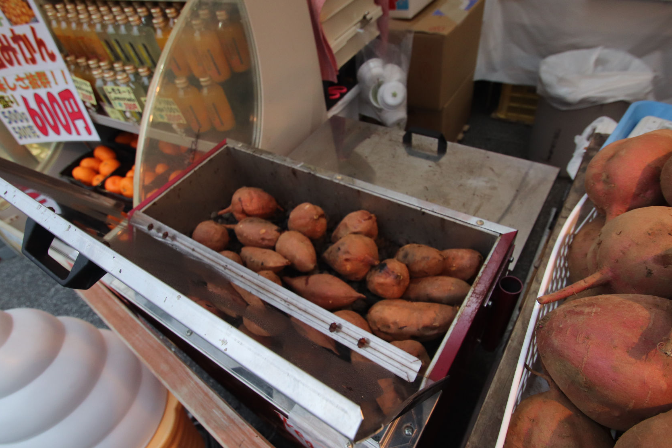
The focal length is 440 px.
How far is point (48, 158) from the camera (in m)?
1.238
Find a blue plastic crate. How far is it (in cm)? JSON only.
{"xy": [669, 115], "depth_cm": 69.1}
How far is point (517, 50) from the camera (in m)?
1.474
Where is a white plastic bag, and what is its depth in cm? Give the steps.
Position in the image: (594, 78)
Opposite edges: (538, 80), (653, 76)
Apparent size = √((653 - 538)² + (80 - 76)²) = 115 px
Physical size ≈ 31.9 cm
Depth = focal length · physical size / apparent size = 440 · 31.9 / 115 = 122.1 cm
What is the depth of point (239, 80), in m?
0.817
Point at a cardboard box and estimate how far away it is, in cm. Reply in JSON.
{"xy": [442, 48], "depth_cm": 117.9}
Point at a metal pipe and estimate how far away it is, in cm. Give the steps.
Position in the image: (500, 310)
Opposite edges: (486, 350), (512, 276)
Apparent size = √((512 - 486)² + (350 - 276)²) = 78 px
Physical size ≈ 11.1 cm
Depth = focal length · physical size / apparent size = 440 · 11.1 / 78 = 62.6 cm
